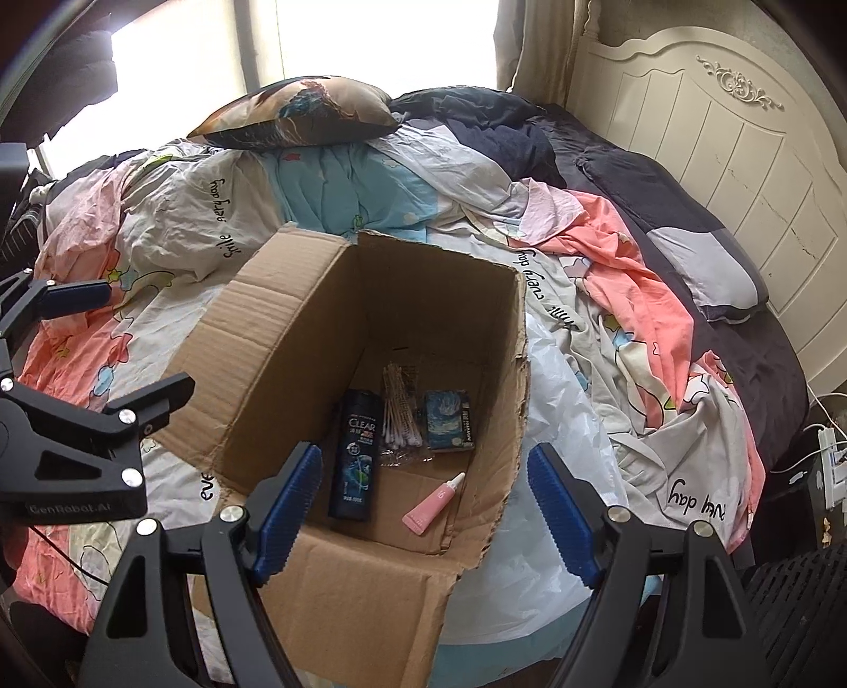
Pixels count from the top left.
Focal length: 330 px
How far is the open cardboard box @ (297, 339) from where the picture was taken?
23.6 cm
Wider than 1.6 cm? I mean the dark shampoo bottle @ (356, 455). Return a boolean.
True
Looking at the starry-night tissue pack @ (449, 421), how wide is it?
4.4 cm
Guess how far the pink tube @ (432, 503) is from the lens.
28.6 cm
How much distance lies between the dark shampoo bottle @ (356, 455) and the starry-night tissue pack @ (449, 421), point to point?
9.8 cm
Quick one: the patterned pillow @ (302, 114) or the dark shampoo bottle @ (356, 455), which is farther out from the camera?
The patterned pillow
